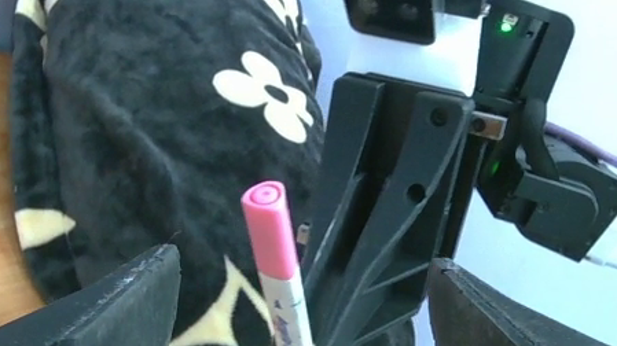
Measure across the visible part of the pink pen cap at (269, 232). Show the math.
Physical span ~ 1.3 cm
Edges: (249, 236), (292, 228)
Apparent span = sqrt((292 - 249)**2 + (236 - 228)**2) = 44 px
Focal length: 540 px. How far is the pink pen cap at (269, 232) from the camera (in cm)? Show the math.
Depth = focal length * physical span / apparent span = 540 * 1.3 / 44 = 16.0 cm
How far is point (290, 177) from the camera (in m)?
0.472
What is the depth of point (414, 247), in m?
0.241
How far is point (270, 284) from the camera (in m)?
0.168
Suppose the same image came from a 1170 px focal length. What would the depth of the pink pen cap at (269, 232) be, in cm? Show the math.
Depth = focal length * physical span / apparent span = 1170 * 1.3 / 44 = 34.6 cm
